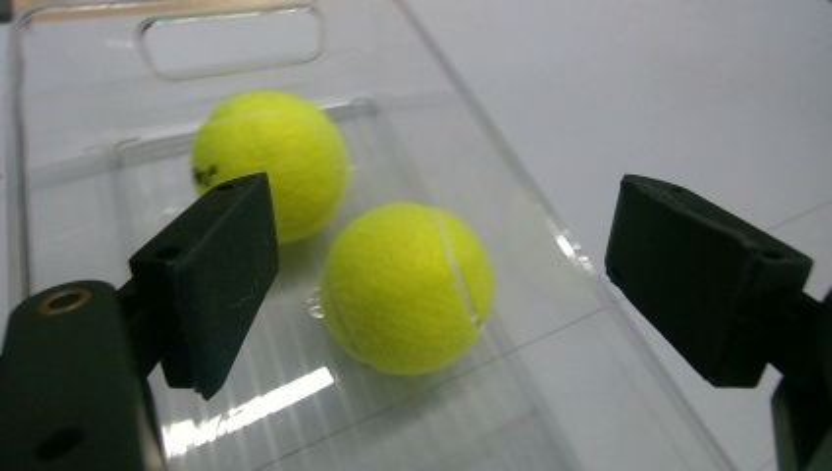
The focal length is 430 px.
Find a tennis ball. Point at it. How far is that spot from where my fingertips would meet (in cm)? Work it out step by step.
Where the fingertips would meet: pixel (434, 217), depth ≈ 10.8 cm
Tennis ball: pixel (409, 275), depth ≈ 15.4 cm
Ahead = object depth - fingertip depth = 15.4 - 10.8 = 4.6 cm
Right of the fingertips ≈ -0.7 cm
Down from the fingertips ≈ 1.9 cm
Straight-line distance = √(ahead² + right² + down²) = √(4.6² + (-0.7)² + 1.9²) = 5.0 cm
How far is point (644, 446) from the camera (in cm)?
18.7
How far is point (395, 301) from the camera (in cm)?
15.3
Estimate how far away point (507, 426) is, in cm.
18.0
